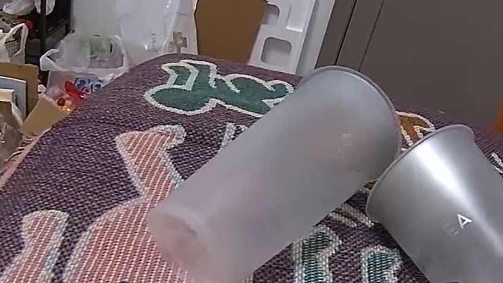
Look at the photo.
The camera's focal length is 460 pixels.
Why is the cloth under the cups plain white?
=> It isn't plain white; it's a dark purplish woven cloth with pink, green and cream patterns.
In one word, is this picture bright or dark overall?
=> Bright
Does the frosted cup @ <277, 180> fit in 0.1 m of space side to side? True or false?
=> True.
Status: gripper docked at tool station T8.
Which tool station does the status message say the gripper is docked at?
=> The gripper is docked at tool station T8.
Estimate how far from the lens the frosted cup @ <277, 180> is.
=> Around 0.235 m.
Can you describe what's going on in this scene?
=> A translucent frosted cup lies tilted on a patterned woven cloth, with a silvery metallic-looking cup beside it on the right. Behind them are plastic bags, some cardboard, a white plastic item and a grey panel.
